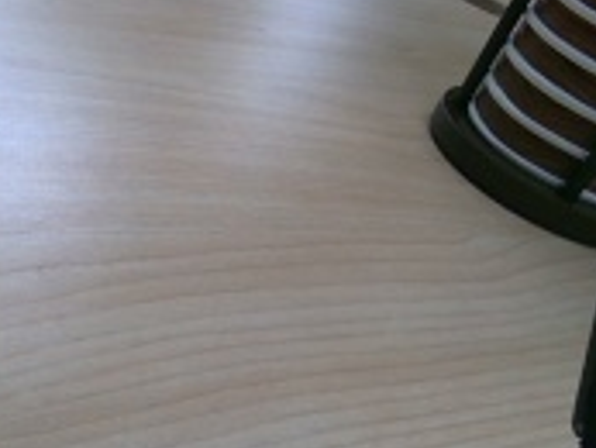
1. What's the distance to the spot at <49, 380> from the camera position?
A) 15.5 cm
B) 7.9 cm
A
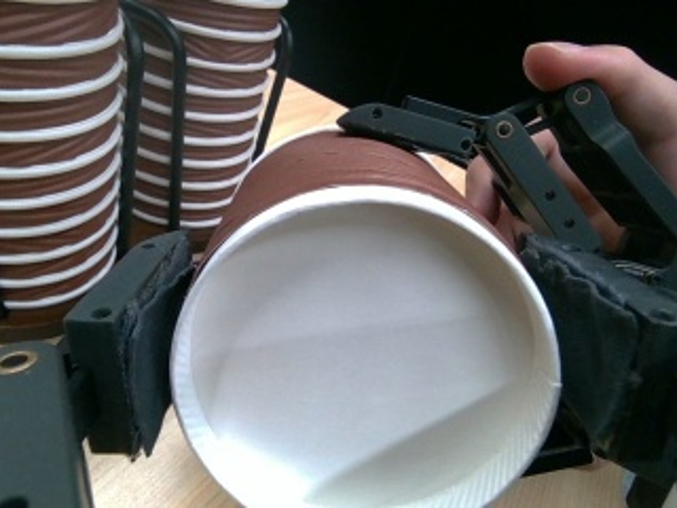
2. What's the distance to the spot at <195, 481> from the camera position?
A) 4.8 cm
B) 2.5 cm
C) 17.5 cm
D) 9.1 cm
C
